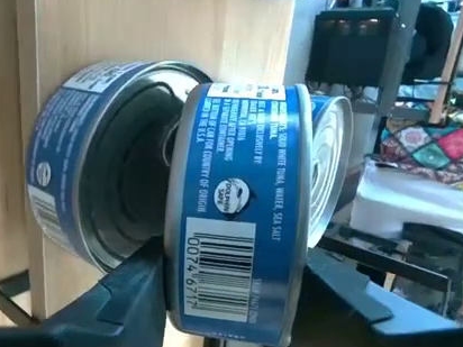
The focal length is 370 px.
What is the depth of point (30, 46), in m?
0.12
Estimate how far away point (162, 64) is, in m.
0.12
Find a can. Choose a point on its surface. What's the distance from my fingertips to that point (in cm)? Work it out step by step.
Where the fingertips would meet: at (229, 252), depth ≈ 10.9 cm
Can: at (105, 127), depth ≈ 11.3 cm
Ahead = object depth − fingertip depth = 11.3 − 10.9 = 0.4 cm
Right of the fingertips ≈ -3.8 cm
Down from the fingertips ≈ -3.8 cm
Distance = √(ahead² + right² + down²) = √(0.4² + (-3.8)² + (-3.8)²) = 5.4 cm
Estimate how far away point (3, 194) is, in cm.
17.0
